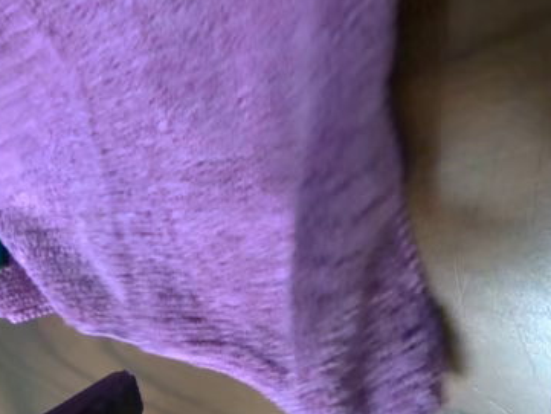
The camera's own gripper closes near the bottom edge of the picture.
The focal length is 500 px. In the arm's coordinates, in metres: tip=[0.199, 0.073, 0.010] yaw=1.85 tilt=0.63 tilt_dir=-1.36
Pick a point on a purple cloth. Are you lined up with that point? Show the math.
Purple cloth: at (157, 127)
Spot straight below the gripper: (399, 347)
Offset right in the picture: about -0.077 m
Offset up in the picture: about 0.041 m
Picture right, in the arm's axes = (cos(yaw), sin(yaw)) = (cos(1.85), sin(1.85)) = (-0.276, 0.961)
Picture up, in the arm's axes = (-sin(yaw), cos(yaw)) = (-0.961, -0.276)
Move = offset right * picture right + offset up * picture up = -0.077 * (-0.276, 0.961) + 0.041 * (-0.961, -0.276) = (-0.018, -0.085) m
New position = tip + move = (0.199, 0.073) + (-0.018, -0.085) = (0.181, -0.012) m
Length of the move = sqrt((-0.018)^2 + (-0.085)^2) = 0.087 m
Lined up (within 0.02 m)? 0.087 >= 0.02, so no
